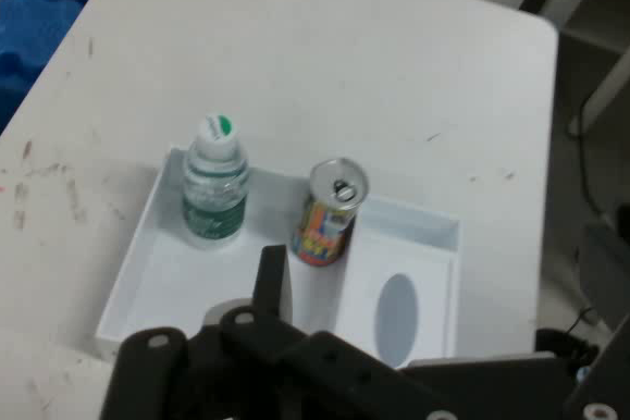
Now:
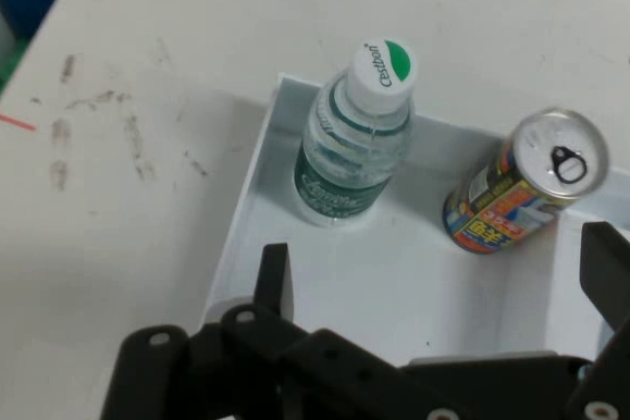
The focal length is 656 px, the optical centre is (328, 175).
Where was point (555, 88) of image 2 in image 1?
[374, 157]
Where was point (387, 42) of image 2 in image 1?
[219, 117]
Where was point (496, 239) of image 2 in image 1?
[321, 252]
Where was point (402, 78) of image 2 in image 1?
[226, 134]
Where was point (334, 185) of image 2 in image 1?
[202, 211]
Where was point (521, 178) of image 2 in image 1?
[315, 200]
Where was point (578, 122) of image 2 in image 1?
[348, 165]
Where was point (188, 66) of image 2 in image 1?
[113, 147]
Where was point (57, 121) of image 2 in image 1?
[18, 184]
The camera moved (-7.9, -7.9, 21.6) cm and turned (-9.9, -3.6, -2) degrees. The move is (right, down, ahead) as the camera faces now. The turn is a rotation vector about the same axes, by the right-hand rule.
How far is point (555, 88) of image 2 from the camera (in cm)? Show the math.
In image 1: (374, 157)
Lens distortion: small
With the camera's turn undone = (374, 157) rotated by (9.9, 3.6, 2) degrees = (420, 44)
Shift in x = 420 - 555 = -135 px
Pixels from centre = 420 - 328 = 92 px
Depth = (focal length * move right - pixels from centre * move ahead) / shift = (656 * (-7.9) - 92 * 21.6) / (-135) = (-5182.4 - 1987.2) / (-135) = -7169.6 / (-135) = 53.1 cm
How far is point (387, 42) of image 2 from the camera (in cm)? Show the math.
In image 1: (219, 117)
Lens distortion: small
With the camera's turn undone = (219, 117) rotated by (9.9, 3.6, 2) degrees = (262, -2)
Shift in x = 262 - 387 = -125 px
Pixels from centre = 262 - 328 = -66 px
Depth = (focal length * move right - pixels from centre * move ahead) / shift = (656 * (-7.9) - (-66) * 21.6) / (-125) = (-5182.4 - (-1425.6)) / (-125) = -3756.8 / (-125) = 30.1 cm
